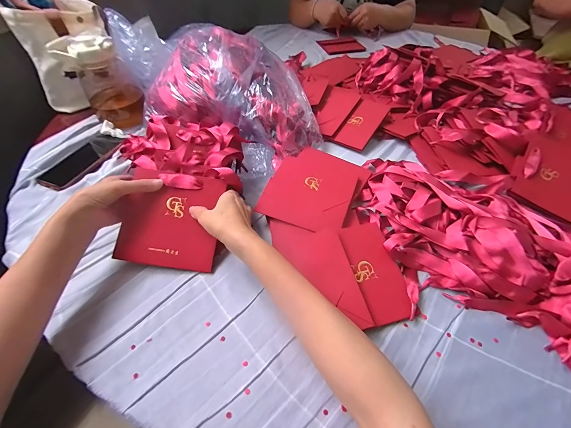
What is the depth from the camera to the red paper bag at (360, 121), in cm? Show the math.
Edge pixels: (376, 101), (344, 146)
Actual size parallel to the image plane ≈ 12.2 cm
Size in pixels = sqrt((376 - 344)^2 + (146 - 101)^2) = 55 px
Focal length ≈ 270 px
Distance from the camera = focal length * actual size / size in pixels = 270 * 12.2 / 55 = 59.9 cm
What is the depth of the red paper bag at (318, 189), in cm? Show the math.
Edge pixels: (273, 174), (350, 206)
Actual size parallel to the image plane ≈ 14.5 cm
Size in pixels = sqrt((350 - 273)^2 + (206 - 174)^2) = 83 px
Distance from the camera = focal length * actual size / size in pixels = 270 * 14.5 / 83 = 47.2 cm
